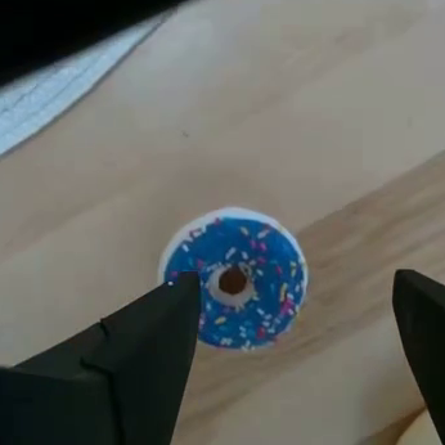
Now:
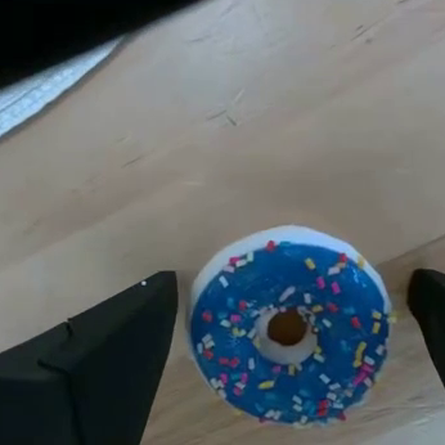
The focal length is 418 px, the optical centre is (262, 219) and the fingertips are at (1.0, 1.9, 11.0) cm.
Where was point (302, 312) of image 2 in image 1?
[243, 267]
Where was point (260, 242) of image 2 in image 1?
[210, 219]
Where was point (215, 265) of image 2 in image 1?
[179, 237]
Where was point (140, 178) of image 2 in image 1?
[118, 177]
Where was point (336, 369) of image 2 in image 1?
[268, 304]
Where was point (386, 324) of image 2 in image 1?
[301, 271]
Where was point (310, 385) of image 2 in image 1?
[251, 317]
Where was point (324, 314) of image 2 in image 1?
[257, 266]
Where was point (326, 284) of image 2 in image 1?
[256, 245]
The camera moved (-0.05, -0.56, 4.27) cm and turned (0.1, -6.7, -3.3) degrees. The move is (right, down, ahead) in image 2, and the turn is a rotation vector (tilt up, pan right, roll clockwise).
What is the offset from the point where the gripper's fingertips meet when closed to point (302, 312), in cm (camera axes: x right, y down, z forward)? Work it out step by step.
In image 1: (243, 267)
Lens distortion: small
Without the rotation = (243, 267) rotated by (-0.1, 6.7, 3.3) degrees = (289, 268)
Disparity in y = 268 - 312 = -44 px
Pixels from centre = 268 - 219 = 49 px
Depth = (focal length * move down - pixels from centre * move ahead) / disparity = (418 * (-0.56) - 49 * 4.27) / (-44) = (-234.08 - 209.23) / (-44) = -443.31 / (-44) = 10.1 cm
Right of the camera = (x - centre x) * depth / focal length = (302 - 262) * 10.1 / 418 = 1.0 cm
Down from the camera = (y - centre y) * depth / focal length = (312 - 219) * 10.1 / 418 = 2.2 cm
Offset = (right, down, depth) - fingertips = (1.0, 2.2, 10.1) - (1.0, 1.9, 11.0) = (0.0, 0.3, -0.9) cm
Between the fingers? yes
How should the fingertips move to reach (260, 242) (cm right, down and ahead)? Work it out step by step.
In image 1: (210, 219)
Lens distortion: small
Without the rotation = (210, 219) rotated by (-0.1, 6.7, 3.3) degrees = (259, 218)
Disparity in y = 218 - 242 = -24 px
Pixels from centre = 218 - 219 = -1 px
Depth = (focal length * move down - pixels from centre * move ahead) / disparity = (418 * (-0.56) - (-1) * 4.27) / (-24) = (-234.08 - (-4.27)) / (-24) = -229.81 / (-24) = 9.6 cm
Right of the camera = (x - centre x) * depth / focal length = (260 - 262) * 9.6 / 418 = 0.0 cm
Down from the camera = (y - centre y) * depth / focal length = (242 - 219) * 9.6 / 418 = 0.5 cm
Offset = (right, down, depth) - fingertips = (0.0, 0.5, 9.6) - (1.0, 1.9, 11.0) = (-1.0, -1.4, -1.4) cm
Between the fingers? maybe
